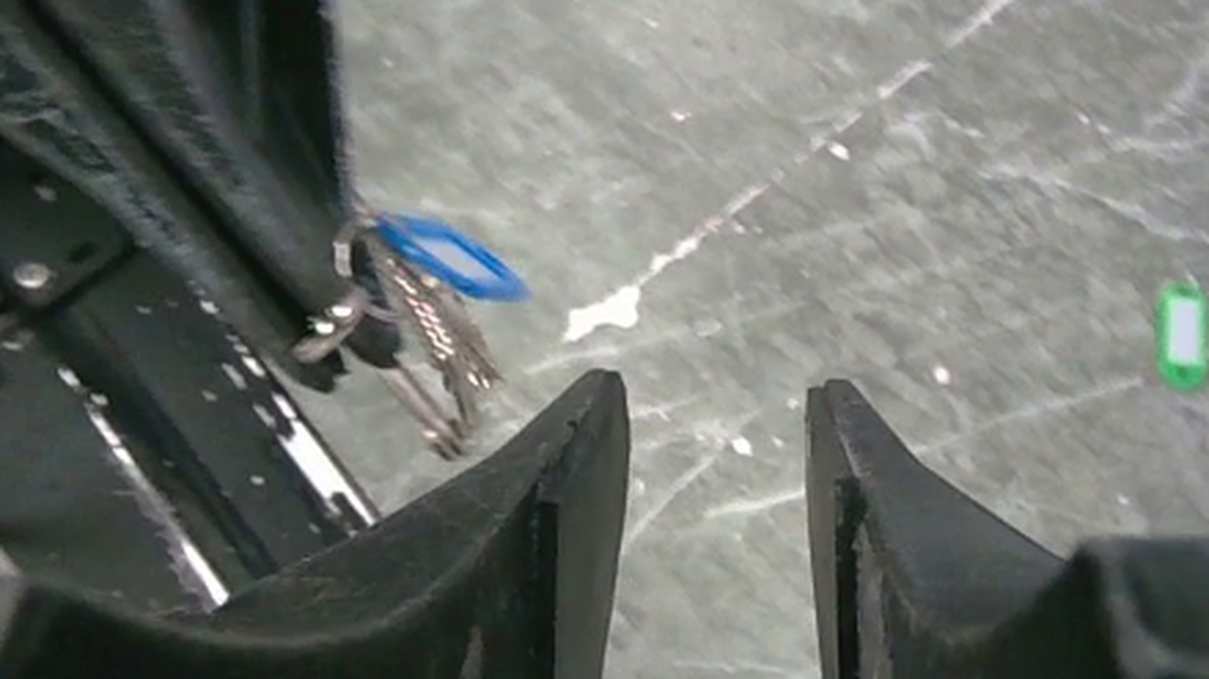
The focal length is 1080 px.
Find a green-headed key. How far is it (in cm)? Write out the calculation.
Location: (1185, 336)
Opposite edges: (1184, 281), (1184, 388)
Span in the image = 388 − 281 = 107 px
Real span ≈ 5.0 cm
Distance from the camera = focal length × real span ÷ span in the image = 1080 × 5.0 ÷ 107 = 50.5 cm
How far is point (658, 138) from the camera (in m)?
0.493
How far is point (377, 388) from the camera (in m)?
0.454
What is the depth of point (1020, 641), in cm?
4.2
